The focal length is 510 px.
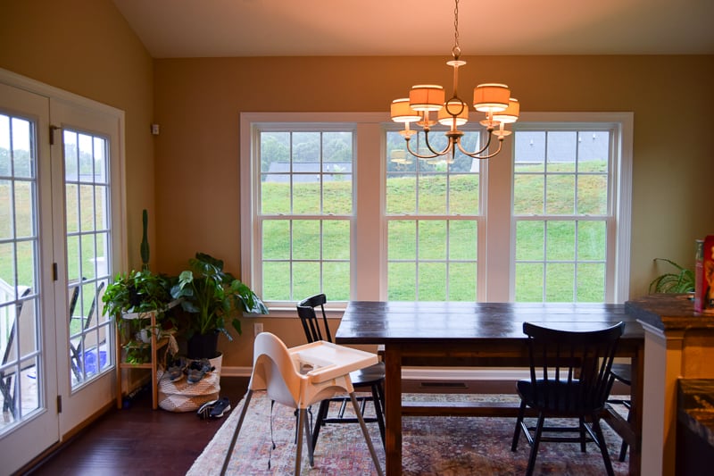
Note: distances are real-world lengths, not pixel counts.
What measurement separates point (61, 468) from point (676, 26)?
484cm

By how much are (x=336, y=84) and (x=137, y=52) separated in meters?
1.52

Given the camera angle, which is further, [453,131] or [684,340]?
[453,131]

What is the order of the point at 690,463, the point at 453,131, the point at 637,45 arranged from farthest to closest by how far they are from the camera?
the point at 637,45 → the point at 453,131 → the point at 690,463

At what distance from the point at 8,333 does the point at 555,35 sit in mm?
3958

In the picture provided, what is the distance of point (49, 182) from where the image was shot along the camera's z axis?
9.32 feet

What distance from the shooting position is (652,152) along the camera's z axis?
3928 millimetres

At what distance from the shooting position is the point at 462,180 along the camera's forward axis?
4.11 metres

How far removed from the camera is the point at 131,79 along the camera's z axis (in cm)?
373

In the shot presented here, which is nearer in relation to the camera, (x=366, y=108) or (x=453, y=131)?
(x=453, y=131)

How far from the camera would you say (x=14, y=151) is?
8.51 feet

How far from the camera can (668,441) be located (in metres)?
1.50

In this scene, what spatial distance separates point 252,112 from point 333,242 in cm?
124

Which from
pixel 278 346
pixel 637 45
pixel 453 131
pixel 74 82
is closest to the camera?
pixel 278 346

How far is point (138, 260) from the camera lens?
12.8ft

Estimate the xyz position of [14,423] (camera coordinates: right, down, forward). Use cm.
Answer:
(-174, 95, 258)

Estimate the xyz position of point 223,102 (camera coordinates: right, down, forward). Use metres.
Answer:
(-1.07, -1.09, 4.06)

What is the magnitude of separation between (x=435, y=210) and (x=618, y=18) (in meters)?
1.88

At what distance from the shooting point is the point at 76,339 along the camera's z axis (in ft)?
10.4

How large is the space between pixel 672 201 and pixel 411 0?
8.31 feet

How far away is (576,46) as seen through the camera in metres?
3.83

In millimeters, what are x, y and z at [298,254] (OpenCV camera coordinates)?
(-487, 141, 4211)

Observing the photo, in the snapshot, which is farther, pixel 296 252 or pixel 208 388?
pixel 296 252
